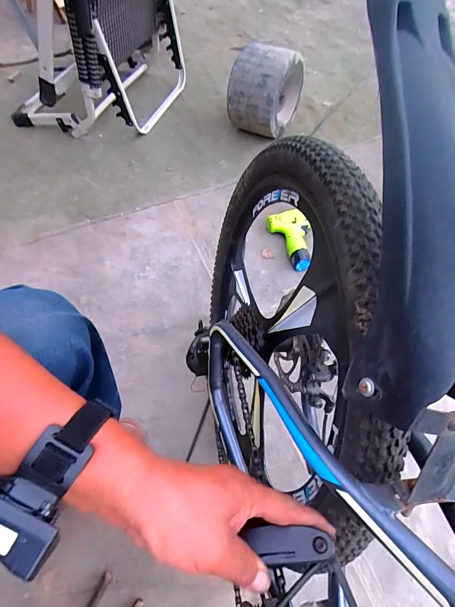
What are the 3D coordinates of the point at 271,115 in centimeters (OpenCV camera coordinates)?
(12.3, -52.3, 96.8)

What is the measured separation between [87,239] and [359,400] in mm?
905

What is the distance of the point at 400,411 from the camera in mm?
198

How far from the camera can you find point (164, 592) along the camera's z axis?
0.57 meters

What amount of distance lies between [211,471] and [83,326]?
21.0cm

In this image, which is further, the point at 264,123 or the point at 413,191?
the point at 264,123

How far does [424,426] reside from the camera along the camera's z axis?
0.635ft

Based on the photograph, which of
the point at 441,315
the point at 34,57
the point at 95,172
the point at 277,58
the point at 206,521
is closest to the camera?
the point at 441,315

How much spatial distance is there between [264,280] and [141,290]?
310 mm

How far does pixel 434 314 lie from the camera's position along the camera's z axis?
0.19 m

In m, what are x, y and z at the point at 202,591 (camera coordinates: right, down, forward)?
(-0.040, 0.466, 0.561)

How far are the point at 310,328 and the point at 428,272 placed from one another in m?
0.20

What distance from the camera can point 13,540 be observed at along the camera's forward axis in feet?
0.72

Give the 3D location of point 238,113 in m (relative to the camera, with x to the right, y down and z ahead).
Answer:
(0.032, -0.560, 1.021)

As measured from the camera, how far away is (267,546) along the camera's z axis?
10.55 inches

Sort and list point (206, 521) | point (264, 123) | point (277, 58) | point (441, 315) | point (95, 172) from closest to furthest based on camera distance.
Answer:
point (441, 315)
point (206, 521)
point (277, 58)
point (264, 123)
point (95, 172)

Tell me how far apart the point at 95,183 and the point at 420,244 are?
1085 mm

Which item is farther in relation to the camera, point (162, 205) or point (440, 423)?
point (162, 205)

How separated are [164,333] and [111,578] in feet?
1.49

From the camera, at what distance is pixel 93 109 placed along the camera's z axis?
3.736 ft

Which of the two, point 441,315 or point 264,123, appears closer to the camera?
point 441,315

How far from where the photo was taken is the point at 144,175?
1.06 m

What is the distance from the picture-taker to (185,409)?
71.7cm
